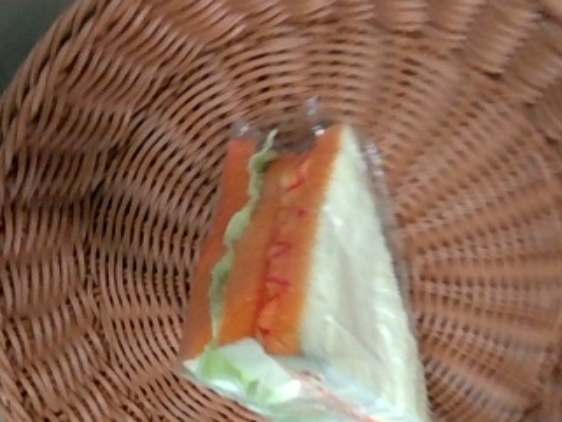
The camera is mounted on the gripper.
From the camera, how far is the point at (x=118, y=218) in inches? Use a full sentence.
In this image, the depth of the point at (x=118, y=218) is roughly 12.1 in.
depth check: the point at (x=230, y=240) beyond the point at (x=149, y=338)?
Nope.
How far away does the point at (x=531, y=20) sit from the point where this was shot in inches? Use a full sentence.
Relative to the camera, the point at (x=531, y=20) sits at a depth of 9.9 in.
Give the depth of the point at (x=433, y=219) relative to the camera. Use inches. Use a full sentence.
The depth of the point at (x=433, y=219) is 11.7 in.
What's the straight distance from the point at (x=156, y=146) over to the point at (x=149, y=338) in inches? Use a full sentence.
In the real scene, the point at (x=156, y=146) and the point at (x=149, y=338) are separated by 3.5 in, point to point.
